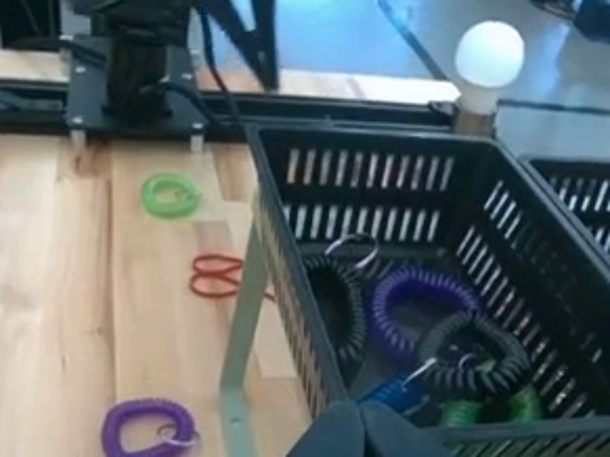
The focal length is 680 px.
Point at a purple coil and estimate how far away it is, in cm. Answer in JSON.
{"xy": [137, 409], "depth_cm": 40.5}
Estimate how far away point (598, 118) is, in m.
2.993
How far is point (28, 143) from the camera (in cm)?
60.8
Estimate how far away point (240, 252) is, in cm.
54.2
